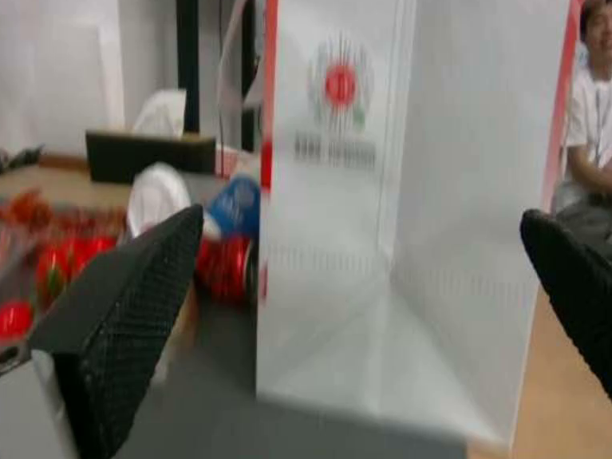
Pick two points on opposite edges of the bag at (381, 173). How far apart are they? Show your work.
Physical size ~ 18.2 cm
Opposite edges: (263, 170), (553, 179)
Size in pixels = sqrt((553 - 263)**2 + (179 - 170)**2) = 290 px
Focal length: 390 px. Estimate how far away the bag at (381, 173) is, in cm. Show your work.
Distance from the camera = focal length * physical size / size in pixels = 390 * 18.2 / 290 = 24.5 cm
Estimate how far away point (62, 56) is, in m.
0.778
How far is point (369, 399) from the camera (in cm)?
27.9
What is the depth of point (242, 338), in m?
0.347
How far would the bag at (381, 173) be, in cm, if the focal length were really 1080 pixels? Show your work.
Distance from the camera = focal length * physical size / size in pixels = 1080 * 18.2 / 290 = 67.8 cm
